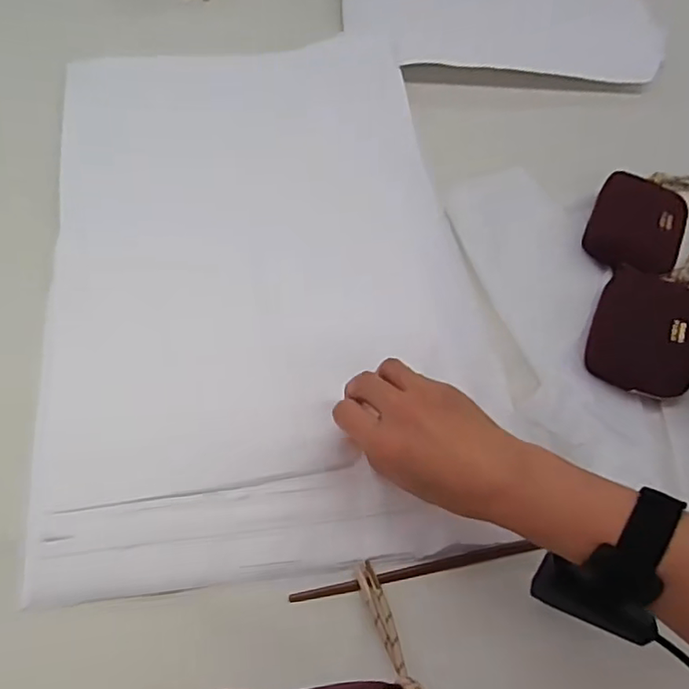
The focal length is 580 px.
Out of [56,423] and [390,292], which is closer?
[56,423]

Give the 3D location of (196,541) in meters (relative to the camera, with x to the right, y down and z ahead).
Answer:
(-0.108, 0.143, 0.400)

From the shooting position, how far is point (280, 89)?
669 mm

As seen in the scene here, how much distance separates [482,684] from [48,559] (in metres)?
0.302

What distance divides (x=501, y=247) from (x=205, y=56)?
15.71 inches

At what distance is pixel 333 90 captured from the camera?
2.198 ft

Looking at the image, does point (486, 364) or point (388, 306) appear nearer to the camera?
point (486, 364)

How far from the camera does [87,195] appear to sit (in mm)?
554

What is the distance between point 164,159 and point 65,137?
95mm

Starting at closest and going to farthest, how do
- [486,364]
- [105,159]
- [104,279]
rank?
[486,364], [104,279], [105,159]

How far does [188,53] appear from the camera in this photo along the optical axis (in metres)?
0.680

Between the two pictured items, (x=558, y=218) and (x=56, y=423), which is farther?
(x=558, y=218)

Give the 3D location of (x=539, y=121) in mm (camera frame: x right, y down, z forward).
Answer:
(187, -214, 606)

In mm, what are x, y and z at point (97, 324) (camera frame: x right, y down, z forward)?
(-216, -16, 492)

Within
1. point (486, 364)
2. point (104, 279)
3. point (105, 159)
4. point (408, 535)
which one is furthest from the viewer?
point (105, 159)

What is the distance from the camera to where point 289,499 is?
1.367 ft

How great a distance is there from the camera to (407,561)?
0.402 m

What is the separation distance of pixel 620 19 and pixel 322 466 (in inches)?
28.45

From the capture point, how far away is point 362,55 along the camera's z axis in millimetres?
691

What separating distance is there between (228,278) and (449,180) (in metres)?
0.236

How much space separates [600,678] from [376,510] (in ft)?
0.582

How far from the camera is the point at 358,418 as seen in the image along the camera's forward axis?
0.392 m

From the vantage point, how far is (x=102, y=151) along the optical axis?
584 millimetres
